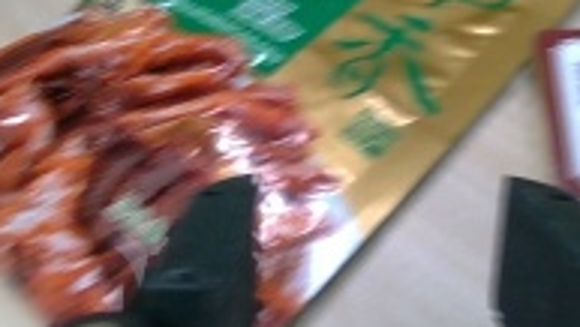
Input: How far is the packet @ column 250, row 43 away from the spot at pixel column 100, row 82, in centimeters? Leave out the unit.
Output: 5.2
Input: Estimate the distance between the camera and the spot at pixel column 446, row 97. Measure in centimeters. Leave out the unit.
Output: 20.2
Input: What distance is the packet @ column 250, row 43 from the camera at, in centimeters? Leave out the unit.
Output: 21.9
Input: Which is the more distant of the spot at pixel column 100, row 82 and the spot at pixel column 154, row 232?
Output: spot at pixel column 100, row 82
